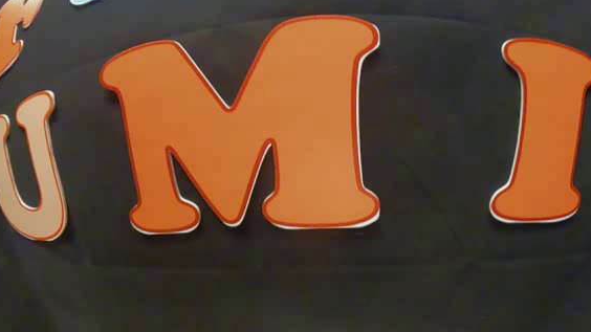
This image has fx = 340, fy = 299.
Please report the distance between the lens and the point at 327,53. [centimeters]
Maybe 35 centimeters.
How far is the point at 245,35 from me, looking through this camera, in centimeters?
36 centimeters from the camera.
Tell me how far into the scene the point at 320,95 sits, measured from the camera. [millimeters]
That's 368 millimeters.
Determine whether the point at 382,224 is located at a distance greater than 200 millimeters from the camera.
yes
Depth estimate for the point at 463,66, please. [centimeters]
The depth is 34 centimeters.
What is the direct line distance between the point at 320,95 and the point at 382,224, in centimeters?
19 centimeters
